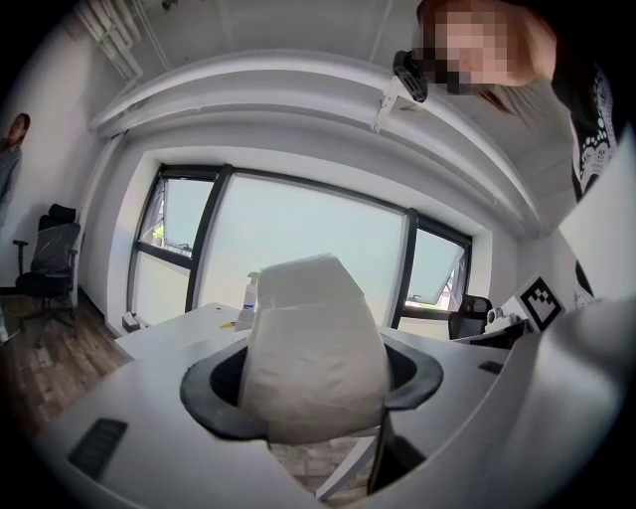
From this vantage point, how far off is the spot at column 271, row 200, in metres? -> 1.163 metres
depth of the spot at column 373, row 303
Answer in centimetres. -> 115.5 centimetres
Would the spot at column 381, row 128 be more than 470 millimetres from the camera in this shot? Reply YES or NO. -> YES
